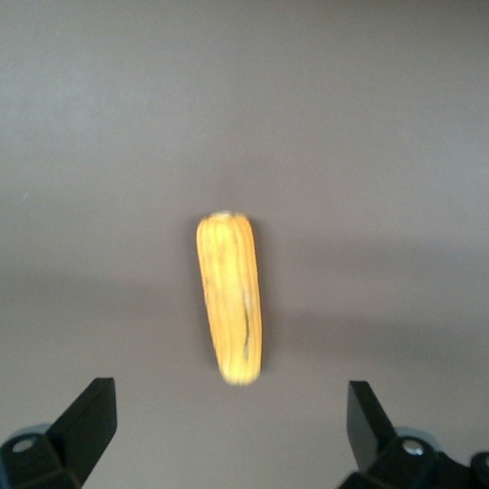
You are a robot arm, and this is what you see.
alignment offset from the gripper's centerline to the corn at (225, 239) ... 1.7 centimetres left, then 4.6 centimetres up
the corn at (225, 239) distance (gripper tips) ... 17.3 centimetres
